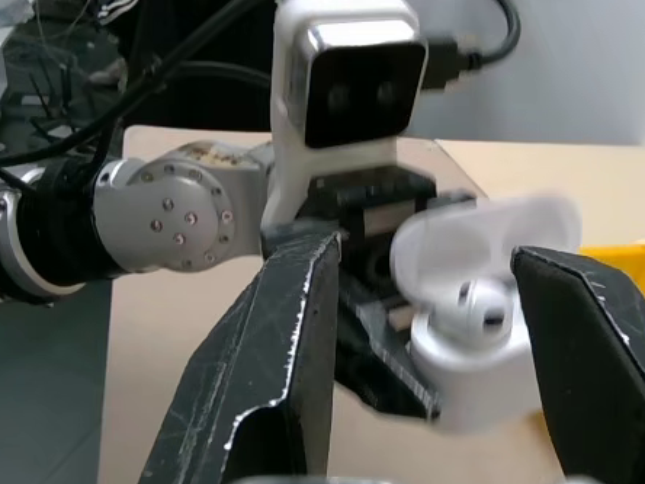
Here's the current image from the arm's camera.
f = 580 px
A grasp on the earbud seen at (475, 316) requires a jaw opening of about 16 mm.
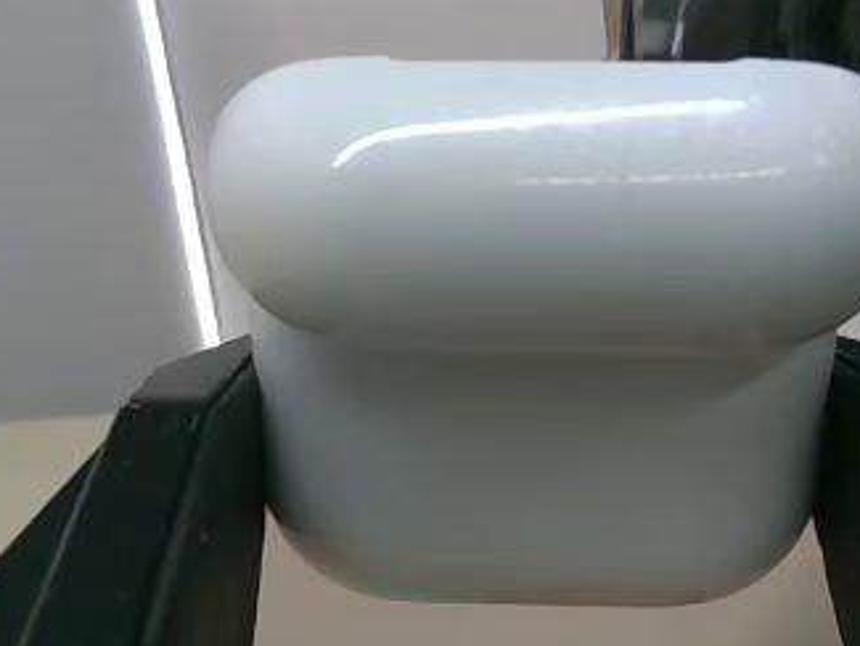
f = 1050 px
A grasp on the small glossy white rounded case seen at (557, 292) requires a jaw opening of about 46 mm.
